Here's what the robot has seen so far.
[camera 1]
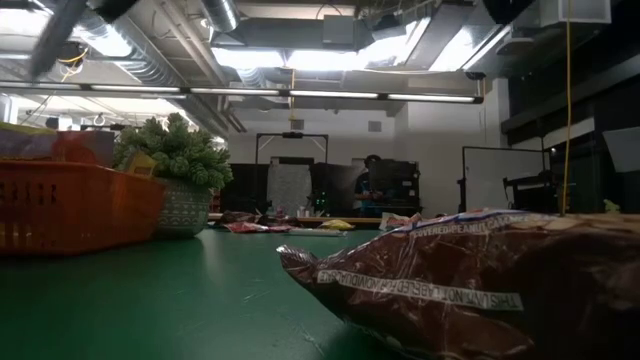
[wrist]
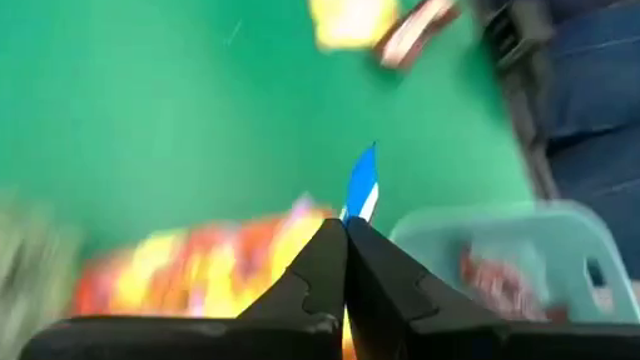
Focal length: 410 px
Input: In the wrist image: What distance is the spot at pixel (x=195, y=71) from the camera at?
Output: 33.5 cm.
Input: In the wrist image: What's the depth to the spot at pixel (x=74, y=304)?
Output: I'd say 20.0 cm.
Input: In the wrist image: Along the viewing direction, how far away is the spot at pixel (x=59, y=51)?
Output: Roughly 32.1 cm from the viewpoint.
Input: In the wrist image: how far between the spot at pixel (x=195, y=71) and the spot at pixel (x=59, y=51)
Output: About 11.5 cm, straight-line.
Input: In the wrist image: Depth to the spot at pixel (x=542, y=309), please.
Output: Its depth is about 28.5 cm.
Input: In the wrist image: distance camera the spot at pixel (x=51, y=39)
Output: Its depth is about 32.3 cm.
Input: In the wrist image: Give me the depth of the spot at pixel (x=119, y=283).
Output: The camera is 21.5 cm from the spot at pixel (x=119, y=283).
